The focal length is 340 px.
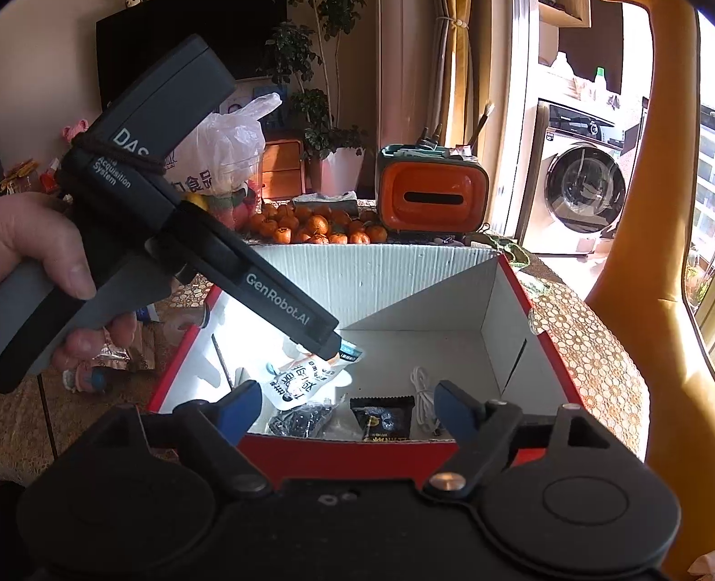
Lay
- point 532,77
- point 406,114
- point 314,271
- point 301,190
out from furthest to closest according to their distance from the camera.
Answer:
point 301,190
point 406,114
point 532,77
point 314,271

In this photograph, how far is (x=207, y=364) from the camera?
251mm

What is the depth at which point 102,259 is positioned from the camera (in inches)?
4.34

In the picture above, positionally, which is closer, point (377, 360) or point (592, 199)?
point (377, 360)

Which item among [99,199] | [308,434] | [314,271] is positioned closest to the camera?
[99,199]

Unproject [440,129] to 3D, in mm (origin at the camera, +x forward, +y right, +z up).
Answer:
(1317, 358, 698)

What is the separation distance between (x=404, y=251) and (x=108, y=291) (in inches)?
10.35

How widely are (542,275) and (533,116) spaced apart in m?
1.185

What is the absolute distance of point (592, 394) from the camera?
0.968 feet

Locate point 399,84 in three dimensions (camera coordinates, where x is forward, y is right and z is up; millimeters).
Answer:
(1372, 201, 970)

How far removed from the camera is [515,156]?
1343 mm

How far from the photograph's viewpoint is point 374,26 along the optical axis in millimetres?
1336

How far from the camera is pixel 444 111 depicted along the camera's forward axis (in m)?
1.267

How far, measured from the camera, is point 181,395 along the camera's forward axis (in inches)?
7.96

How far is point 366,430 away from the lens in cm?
25.2

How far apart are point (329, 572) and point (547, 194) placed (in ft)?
5.815

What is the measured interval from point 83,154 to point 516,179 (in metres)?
1.660

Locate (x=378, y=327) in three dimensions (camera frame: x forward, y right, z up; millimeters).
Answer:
(380, 24, -42)

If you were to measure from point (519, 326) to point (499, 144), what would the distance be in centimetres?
136.3

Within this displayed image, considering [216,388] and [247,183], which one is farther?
[247,183]

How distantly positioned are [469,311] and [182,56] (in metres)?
0.350

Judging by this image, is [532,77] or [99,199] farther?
[532,77]

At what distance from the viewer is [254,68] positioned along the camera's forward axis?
1.490m
